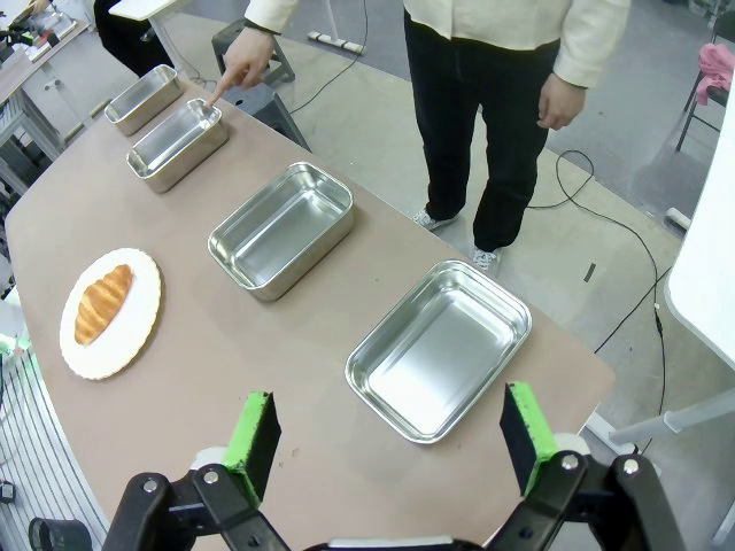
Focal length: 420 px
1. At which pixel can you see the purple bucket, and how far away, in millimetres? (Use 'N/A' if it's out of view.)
N/A
2. Give the depth of the spot at pixel [124, 327] relative to the camera.
547 millimeters
3. At which pixel can you see the bread, and how far away, in millimetres? (Use 'N/A' if it's out of view.)
[101, 302], 541 millimeters
